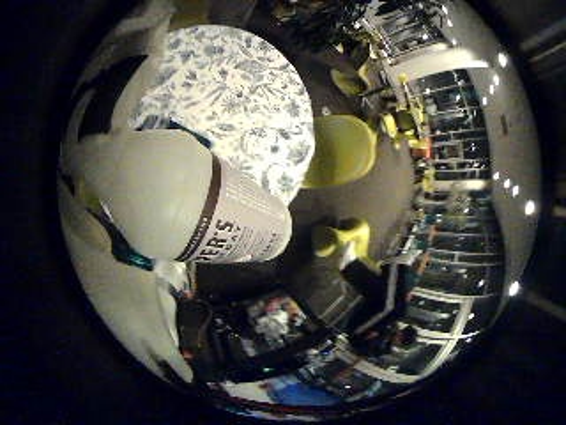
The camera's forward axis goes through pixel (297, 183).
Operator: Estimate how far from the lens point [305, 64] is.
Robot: Approx. 1.59 metres
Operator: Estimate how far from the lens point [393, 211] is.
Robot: Approx. 2.93 metres
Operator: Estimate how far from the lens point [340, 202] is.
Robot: Approx. 1.83 metres
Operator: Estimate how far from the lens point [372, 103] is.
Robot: Approx. 2.67 metres
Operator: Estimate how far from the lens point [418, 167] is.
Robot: Approx. 4.04 metres
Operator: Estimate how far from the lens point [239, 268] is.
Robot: Approx. 1.07 metres
